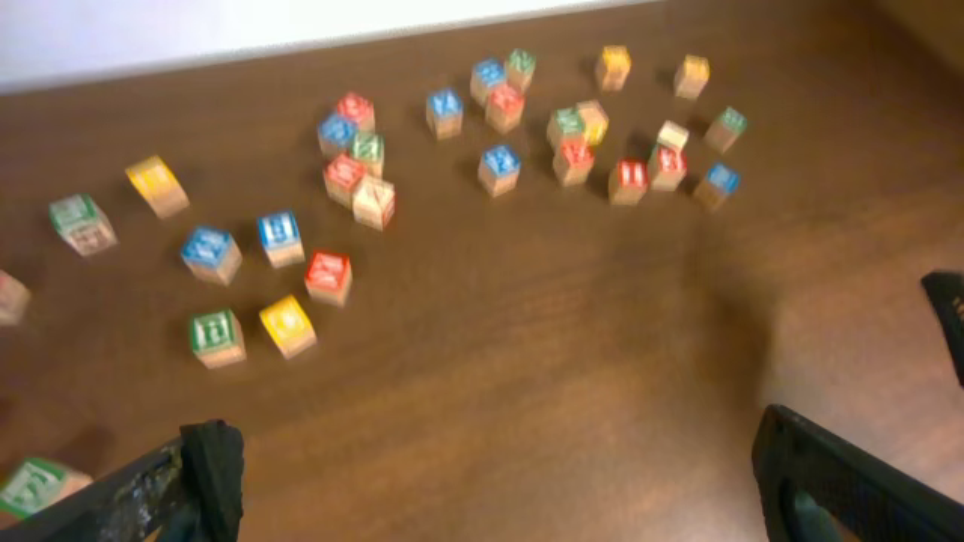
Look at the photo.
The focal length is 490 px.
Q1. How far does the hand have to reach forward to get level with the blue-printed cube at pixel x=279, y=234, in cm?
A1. 32.6 cm

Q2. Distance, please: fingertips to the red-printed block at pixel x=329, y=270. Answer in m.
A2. 0.348 m

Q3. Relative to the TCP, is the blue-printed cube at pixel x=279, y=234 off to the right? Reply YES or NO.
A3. NO

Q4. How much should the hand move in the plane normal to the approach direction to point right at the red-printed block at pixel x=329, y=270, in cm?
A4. left: 13.1 cm / down: 11.0 cm

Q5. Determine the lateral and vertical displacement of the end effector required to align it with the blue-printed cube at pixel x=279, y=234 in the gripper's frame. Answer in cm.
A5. left: 17.7 cm / down: 8.6 cm

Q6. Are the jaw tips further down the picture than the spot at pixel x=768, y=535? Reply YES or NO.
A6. NO

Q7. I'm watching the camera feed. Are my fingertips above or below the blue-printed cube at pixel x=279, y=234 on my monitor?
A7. below

